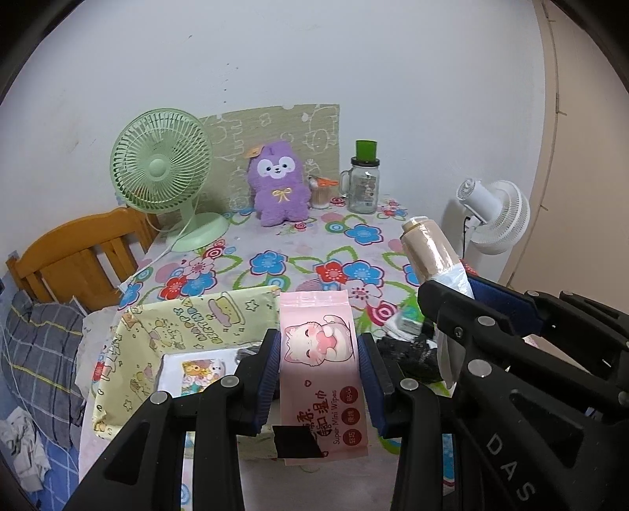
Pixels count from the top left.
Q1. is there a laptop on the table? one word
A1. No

Q2. Depth-wise, which is further back, the yellow cartoon-print box at (165, 326) or pixel (127, 260)?
A2. Pixel (127, 260).

Q3. Depth of the wipes pack at (320, 377) from the viewer? Use cm.
A3. Roughly 10.8 cm.

Q4. Between the yellow cartoon-print box at (165, 326) and the wipes pack at (320, 377), how far is it? Use cm.
A4. Roughly 22.7 cm.

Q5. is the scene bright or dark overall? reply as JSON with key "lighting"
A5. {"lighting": "bright"}

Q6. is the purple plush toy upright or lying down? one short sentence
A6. The purple plush toy is upright.

